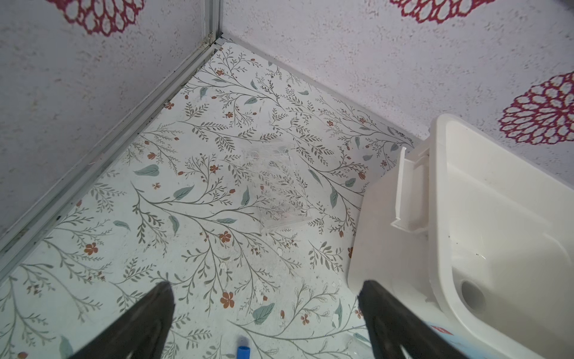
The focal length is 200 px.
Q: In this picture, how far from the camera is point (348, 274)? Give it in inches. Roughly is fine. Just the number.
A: 12
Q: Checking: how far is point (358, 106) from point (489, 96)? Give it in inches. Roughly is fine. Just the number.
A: 10
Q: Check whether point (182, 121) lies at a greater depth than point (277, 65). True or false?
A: false
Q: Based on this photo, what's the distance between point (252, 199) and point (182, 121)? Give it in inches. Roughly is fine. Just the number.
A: 7
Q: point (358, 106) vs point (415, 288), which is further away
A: point (358, 106)
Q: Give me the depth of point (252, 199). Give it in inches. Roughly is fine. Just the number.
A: 13
